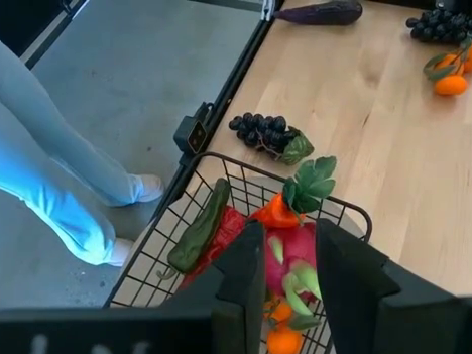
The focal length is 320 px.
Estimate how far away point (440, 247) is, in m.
0.440
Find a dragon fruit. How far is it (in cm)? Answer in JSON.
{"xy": [283, 264], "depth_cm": 34.1}
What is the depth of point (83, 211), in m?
1.086
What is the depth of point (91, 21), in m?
2.142
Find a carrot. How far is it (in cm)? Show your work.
Pixel: (277, 210)
Endpoints: (266, 203), (289, 227)
Size in the image = √((289 - 266)² + (227 - 203)²) = 33 px
Physical size ≈ 3.7 cm
Depth = focal length × physical size / size in the image = 320 × 3.7 / 33 = 35.9 cm
